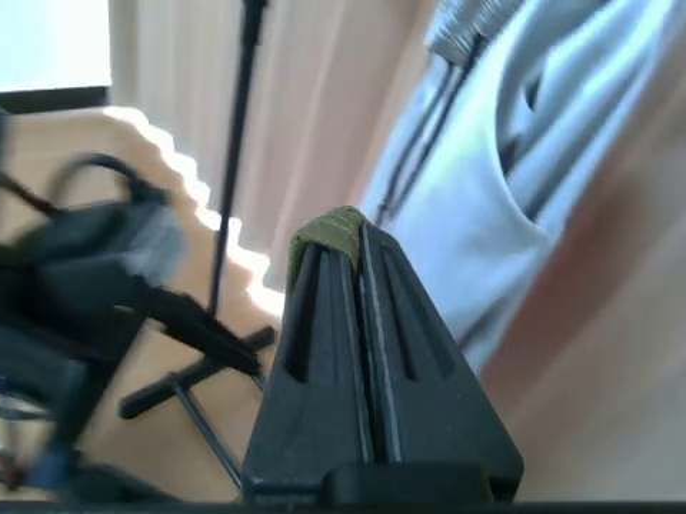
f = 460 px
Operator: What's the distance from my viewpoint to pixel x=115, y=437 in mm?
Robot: around 840 mm
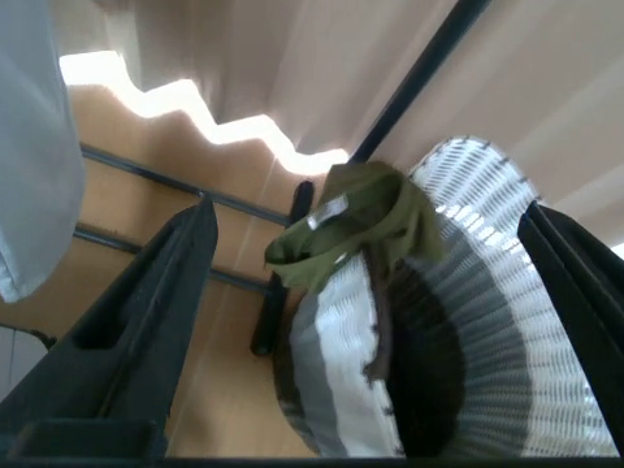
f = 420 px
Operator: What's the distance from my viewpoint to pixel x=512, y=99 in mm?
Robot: around 695 mm
